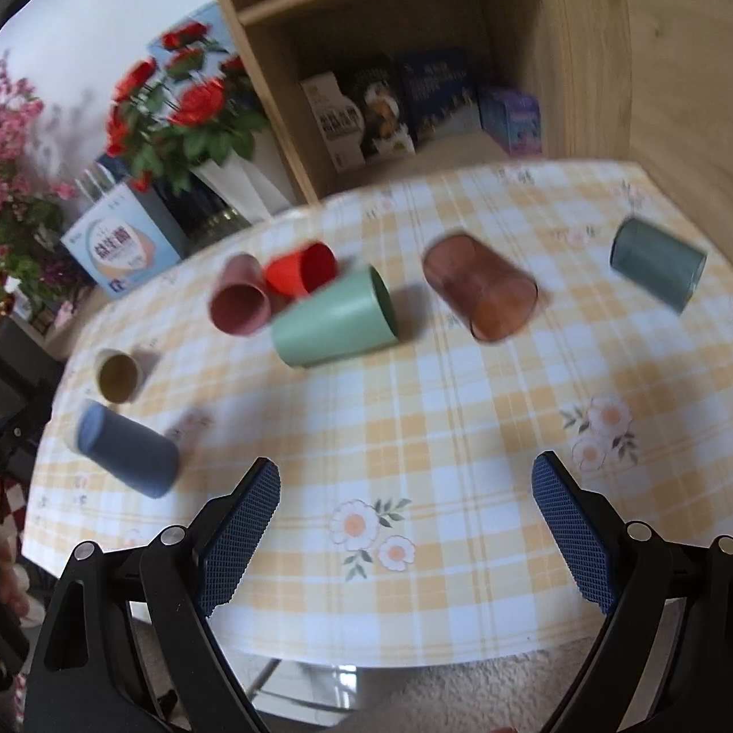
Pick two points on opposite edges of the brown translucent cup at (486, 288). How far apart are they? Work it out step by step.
True span ~ 10.6 cm
Endpoints: (443, 237), (520, 328)
Apparent span = sqrt((520 - 443)**2 + (328 - 237)**2) = 119 px
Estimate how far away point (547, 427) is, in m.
0.249
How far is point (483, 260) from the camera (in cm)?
26.9
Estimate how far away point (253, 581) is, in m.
0.228
